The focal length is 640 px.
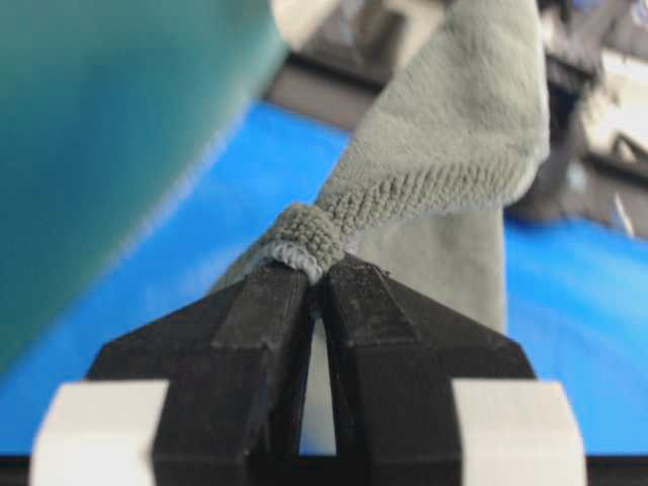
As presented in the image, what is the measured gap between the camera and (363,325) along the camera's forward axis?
10.3cm

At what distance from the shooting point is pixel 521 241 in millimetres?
758

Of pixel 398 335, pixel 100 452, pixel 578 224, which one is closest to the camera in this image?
pixel 100 452

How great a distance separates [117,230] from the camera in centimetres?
63.5

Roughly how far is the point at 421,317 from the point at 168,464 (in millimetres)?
50

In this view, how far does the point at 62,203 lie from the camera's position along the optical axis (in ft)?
1.767

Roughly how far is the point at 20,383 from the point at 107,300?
0.109m

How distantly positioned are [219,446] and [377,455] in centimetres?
1.8

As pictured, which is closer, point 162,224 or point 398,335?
point 398,335

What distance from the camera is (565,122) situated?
0.743m

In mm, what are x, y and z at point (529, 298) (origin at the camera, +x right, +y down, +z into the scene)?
(232, 64, 690)

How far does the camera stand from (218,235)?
0.690m

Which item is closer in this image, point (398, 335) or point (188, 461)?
point (188, 461)

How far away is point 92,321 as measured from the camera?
1.894ft

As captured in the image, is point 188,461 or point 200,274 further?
point 200,274

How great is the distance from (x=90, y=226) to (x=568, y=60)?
579 mm

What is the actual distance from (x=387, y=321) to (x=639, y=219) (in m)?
0.810

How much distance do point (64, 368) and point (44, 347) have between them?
27mm

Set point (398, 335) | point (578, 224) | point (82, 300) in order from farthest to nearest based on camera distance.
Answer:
point (578, 224) → point (82, 300) → point (398, 335)

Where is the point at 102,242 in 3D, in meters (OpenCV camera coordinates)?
(-0.199, 0.003, 0.612)

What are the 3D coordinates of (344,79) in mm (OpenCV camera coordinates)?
(44, -219, 886)

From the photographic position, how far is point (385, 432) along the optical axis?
0.078 metres

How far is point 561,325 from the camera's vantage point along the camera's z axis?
66.7cm
